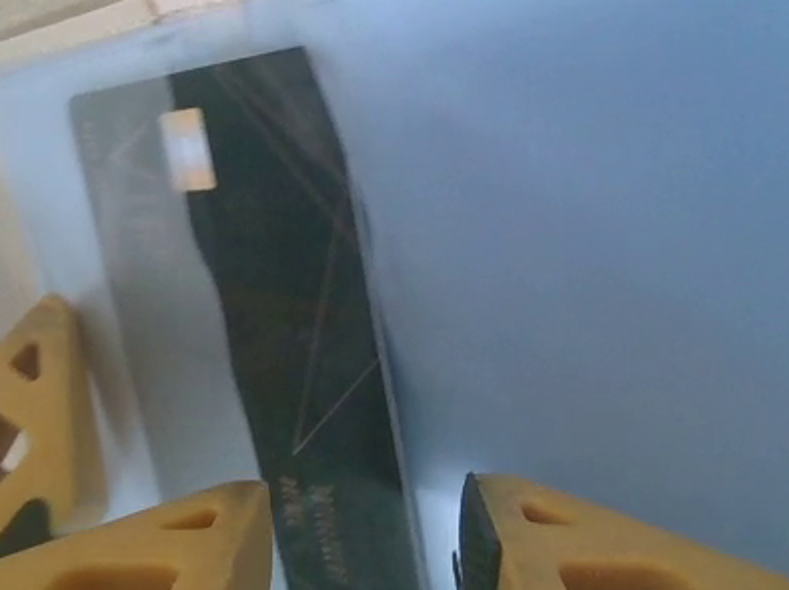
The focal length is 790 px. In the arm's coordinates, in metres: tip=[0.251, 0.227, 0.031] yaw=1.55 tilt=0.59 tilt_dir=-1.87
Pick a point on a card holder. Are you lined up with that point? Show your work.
Card holder: at (631, 255)
Where the gripper would land: (439, 445)
Offset right in the picture ≈ 0.022 m
Offset up in the picture ≈ 0.032 m
Picture right, in the arm's axes = (cos(yaw), sin(yaw)) = (cos(1.55), sin(1.55)) = (0.021, 1.000)
Picture up, in the arm's axes = (-sin(yaw), cos(yaw)) = (-1.000, 0.021)
Move = offset right * picture right + offset up * picture up = 0.022 * (0.021, 1.000) + 0.032 * (-1.000, 0.021) = (-0.032, 0.023) m
New position = tip + move = (0.251, 0.227) + (-0.032, 0.023) = (0.219, 0.250) m
Distance to move = sqrt((-0.032)^2 + 0.023^2) = 0.039 m
Lined up (within 0.02 m)? 0.039 >= 0.02, so no
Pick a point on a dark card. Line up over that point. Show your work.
Dark card: at (331, 355)
Where the gripper would land: (439, 445)
Offset right in the picture ≈ -0.017 m
Offset up in the picture ≈ 0.010 m
Picture right, in the arm's axes = (cos(yaw), sin(yaw)) = (cos(1.55), sin(1.55)) = (0.021, 1.000)
Picture up, in the arm's axes = (-sin(yaw), cos(yaw)) = (-1.000, 0.021)
Move = offset right * picture right + offset up * picture up = -0.017 * (0.021, 1.000) + 0.010 * (-1.000, 0.021) = (-0.010, -0.017) m
New position = tip + move = (0.251, 0.227) + (-0.010, -0.017) = (0.241, 0.210) m
Distance to move = sqrt((-0.010)^2 + (-0.017)^2) = 0.01972 m
Lined up to begin with (within 0.02 m)? 0.01972 < 0.02, so yes
